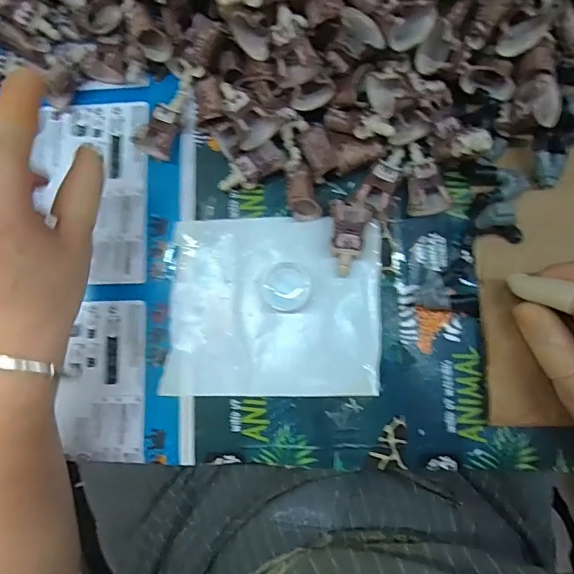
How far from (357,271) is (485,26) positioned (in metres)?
0.173

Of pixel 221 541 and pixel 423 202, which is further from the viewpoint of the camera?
pixel 221 541

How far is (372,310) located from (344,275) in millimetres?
31

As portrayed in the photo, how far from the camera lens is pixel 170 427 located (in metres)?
0.322

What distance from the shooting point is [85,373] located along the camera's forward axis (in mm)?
328

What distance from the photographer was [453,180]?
32.7 cm

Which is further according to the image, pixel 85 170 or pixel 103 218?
pixel 103 218

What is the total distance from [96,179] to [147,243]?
2.80 inches

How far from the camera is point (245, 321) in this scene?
0.321 meters

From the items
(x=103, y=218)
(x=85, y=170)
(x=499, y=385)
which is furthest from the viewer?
(x=103, y=218)

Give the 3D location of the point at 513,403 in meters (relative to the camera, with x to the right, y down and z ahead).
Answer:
(0.144, 0.074, 0.300)

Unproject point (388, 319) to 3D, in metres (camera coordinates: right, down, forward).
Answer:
(0.068, 0.022, 0.317)

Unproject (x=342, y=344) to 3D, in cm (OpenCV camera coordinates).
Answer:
(3.7, 3.9, 31.6)

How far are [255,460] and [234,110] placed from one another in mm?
232

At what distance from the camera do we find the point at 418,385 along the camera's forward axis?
1.022ft

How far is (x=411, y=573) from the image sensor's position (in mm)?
241

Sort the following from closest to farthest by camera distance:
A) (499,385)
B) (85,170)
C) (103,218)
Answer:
(85,170) < (499,385) < (103,218)

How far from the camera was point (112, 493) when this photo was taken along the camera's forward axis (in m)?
0.428

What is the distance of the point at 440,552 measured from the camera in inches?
10.76

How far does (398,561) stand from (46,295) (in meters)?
0.232

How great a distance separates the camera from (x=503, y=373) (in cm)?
30.2

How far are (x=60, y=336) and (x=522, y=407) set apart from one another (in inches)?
11.07

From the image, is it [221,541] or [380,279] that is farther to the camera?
[221,541]
